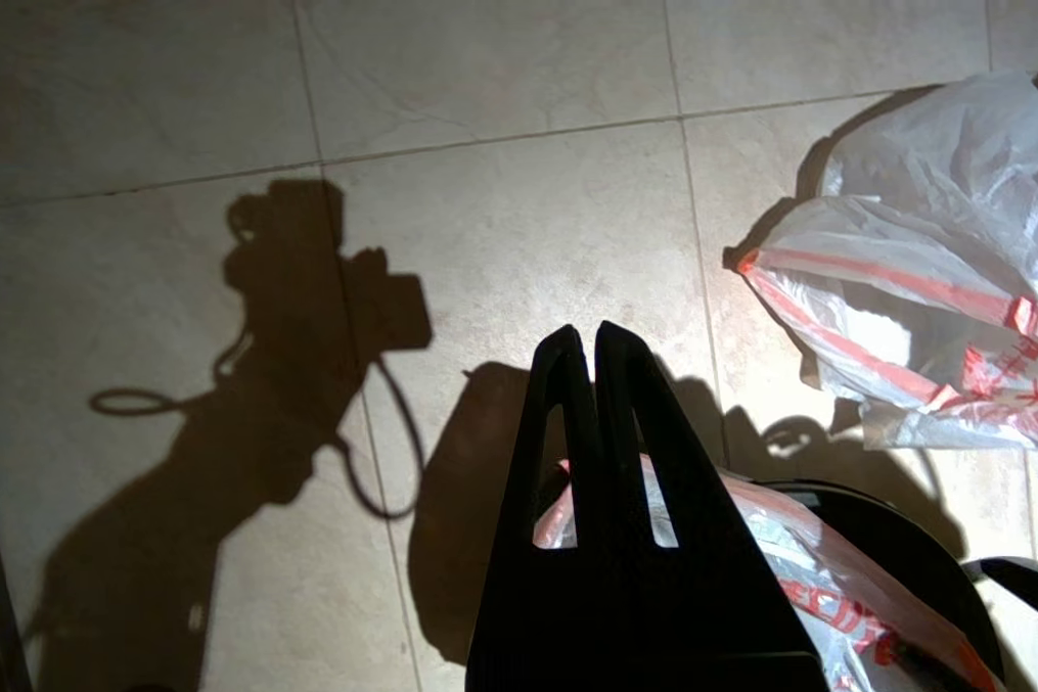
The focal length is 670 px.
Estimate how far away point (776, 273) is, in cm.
57.7
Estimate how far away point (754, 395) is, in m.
0.599
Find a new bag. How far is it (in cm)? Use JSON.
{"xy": [1000, 266], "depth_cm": 42.2}
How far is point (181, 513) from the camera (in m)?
0.543
